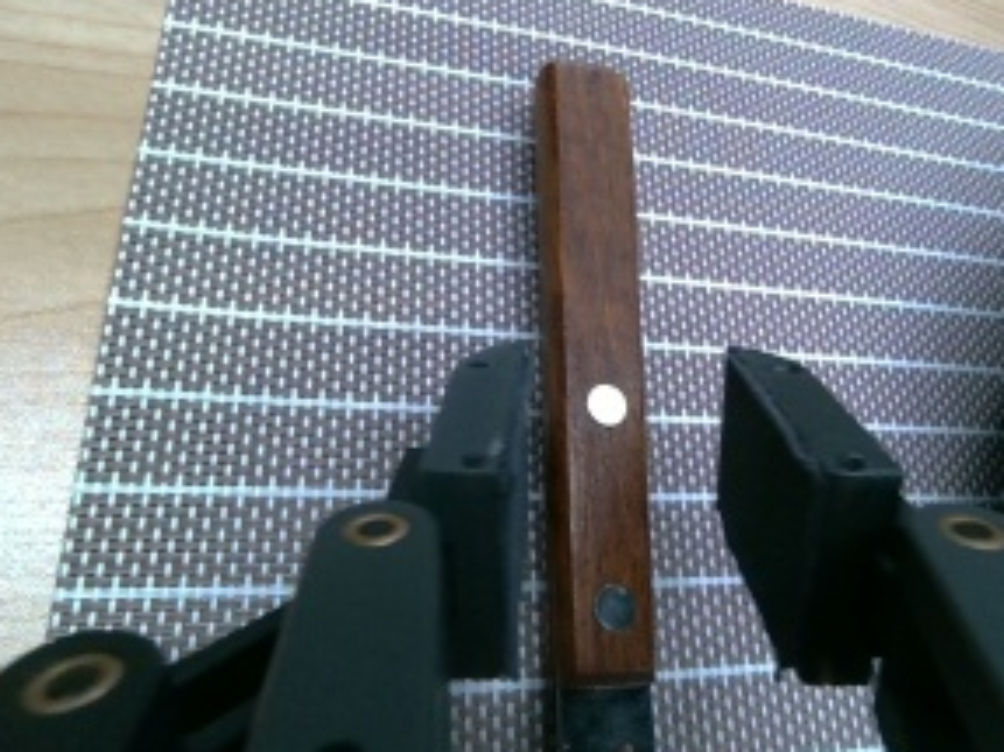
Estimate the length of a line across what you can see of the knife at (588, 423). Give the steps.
Physical span ≈ 1.4 cm
Endpoints: (547, 425), (645, 422)
Span in the image = √((645 − 547)² + (425 − 422)²) = 98 px
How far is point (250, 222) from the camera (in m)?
0.115
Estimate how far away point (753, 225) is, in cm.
14.5
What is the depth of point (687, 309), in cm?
13.3
